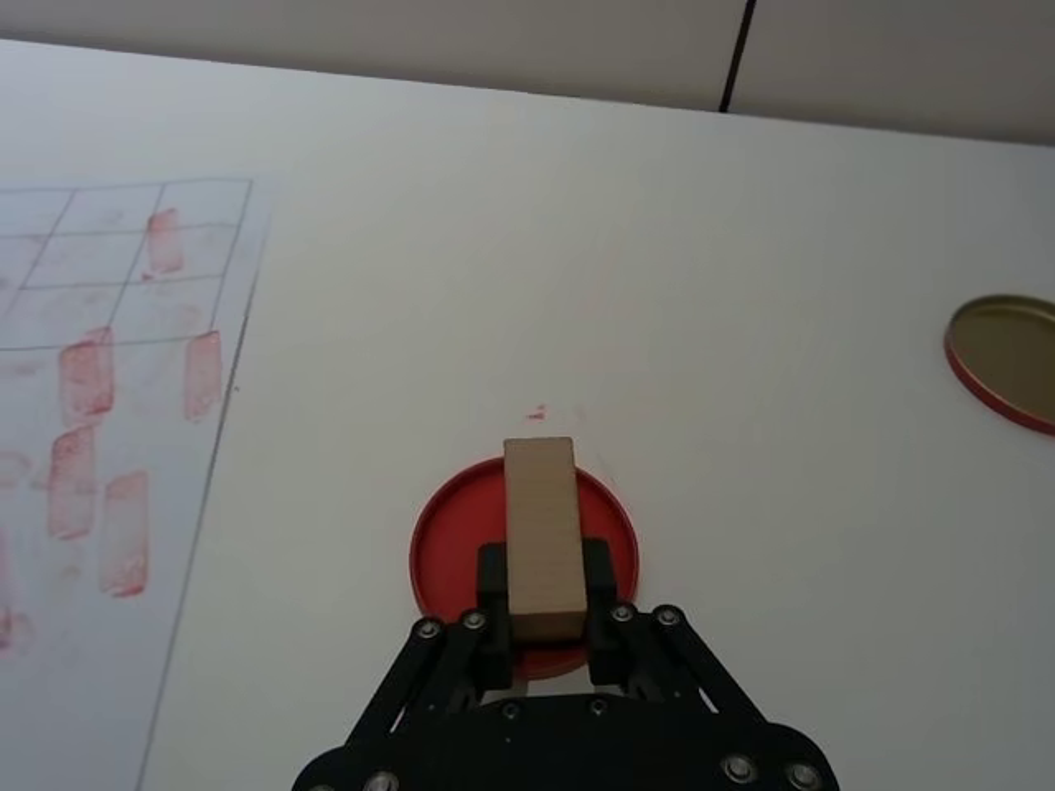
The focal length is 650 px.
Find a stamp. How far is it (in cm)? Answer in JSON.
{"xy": [541, 529], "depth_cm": 16.3}
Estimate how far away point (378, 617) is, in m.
0.187
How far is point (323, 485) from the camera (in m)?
0.211
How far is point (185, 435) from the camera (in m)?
0.220
